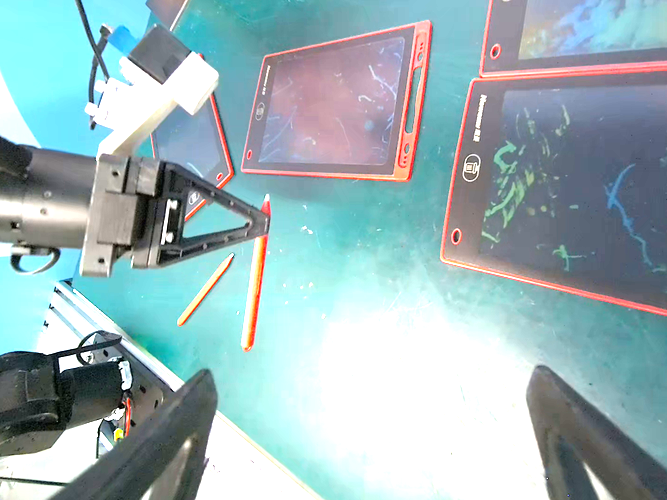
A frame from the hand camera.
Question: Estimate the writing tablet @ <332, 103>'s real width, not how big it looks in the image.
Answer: 147 mm

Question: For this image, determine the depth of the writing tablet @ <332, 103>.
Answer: 341 mm

